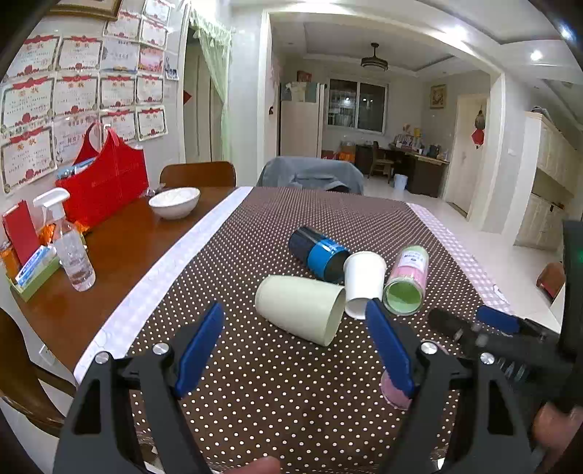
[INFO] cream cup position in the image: (301, 308)
